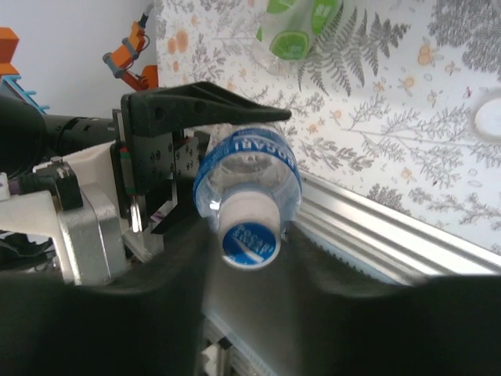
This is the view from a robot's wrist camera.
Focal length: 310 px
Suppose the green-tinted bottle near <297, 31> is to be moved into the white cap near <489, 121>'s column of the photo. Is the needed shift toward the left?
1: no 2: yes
1: no

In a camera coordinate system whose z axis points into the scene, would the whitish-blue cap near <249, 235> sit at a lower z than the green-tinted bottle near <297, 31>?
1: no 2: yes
2: yes

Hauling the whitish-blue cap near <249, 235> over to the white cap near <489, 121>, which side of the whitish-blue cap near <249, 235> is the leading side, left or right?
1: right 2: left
1: right

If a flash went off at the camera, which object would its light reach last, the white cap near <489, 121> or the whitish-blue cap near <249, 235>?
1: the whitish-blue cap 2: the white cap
2: the white cap

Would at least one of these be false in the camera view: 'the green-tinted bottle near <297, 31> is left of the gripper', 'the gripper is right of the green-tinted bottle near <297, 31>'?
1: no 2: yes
2: yes

